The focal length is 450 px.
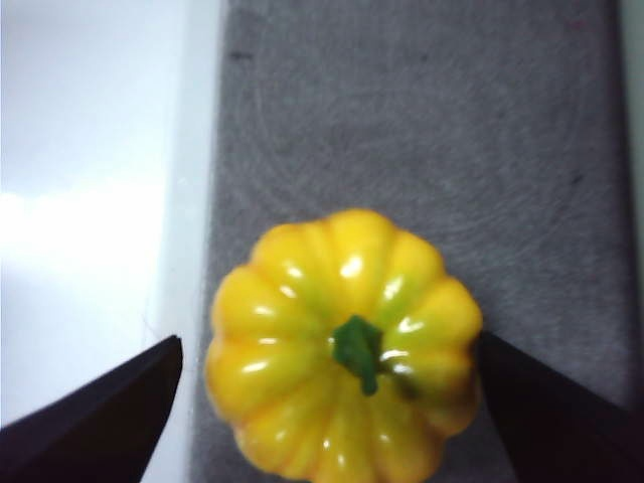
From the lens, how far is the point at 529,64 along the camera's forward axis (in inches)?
7.42

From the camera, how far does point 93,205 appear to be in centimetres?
17.5

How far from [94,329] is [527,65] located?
0.654ft

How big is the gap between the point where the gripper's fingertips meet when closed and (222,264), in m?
0.07

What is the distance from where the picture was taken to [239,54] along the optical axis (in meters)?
0.19

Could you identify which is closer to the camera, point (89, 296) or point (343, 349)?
point (343, 349)

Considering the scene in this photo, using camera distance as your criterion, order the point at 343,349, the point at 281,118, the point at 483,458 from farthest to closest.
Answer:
the point at 281,118, the point at 483,458, the point at 343,349

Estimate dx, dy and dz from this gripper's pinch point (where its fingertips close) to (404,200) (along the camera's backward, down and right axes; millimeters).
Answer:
(-55, -45, 28)

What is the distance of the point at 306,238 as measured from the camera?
0.362 feet

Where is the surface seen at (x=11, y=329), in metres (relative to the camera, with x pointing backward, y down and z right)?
(-0.167, 0.033, -0.117)

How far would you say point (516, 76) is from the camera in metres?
0.19

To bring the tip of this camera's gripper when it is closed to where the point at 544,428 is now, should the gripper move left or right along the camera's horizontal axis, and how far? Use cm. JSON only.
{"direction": "right", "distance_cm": 4.1}

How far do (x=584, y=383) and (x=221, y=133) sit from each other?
0.17m

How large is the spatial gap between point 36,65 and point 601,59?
232 mm

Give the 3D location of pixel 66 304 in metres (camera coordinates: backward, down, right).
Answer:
(-0.169, 0.024, -0.097)

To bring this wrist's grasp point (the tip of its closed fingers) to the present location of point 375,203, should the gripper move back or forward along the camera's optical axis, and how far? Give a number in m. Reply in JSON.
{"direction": "forward", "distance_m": 0.054}

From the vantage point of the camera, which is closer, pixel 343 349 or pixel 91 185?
pixel 343 349

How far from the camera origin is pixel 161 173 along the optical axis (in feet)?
0.58

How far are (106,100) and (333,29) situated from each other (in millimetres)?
97

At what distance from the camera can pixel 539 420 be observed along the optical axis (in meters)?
0.09

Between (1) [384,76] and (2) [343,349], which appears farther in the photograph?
(1) [384,76]

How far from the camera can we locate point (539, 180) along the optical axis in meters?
0.18

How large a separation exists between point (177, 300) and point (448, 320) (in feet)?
0.35

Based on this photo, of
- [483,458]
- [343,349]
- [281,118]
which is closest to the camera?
[343,349]

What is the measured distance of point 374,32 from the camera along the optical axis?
19.0 cm

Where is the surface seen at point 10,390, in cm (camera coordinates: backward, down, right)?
(-16.3, 5.4, -11.5)
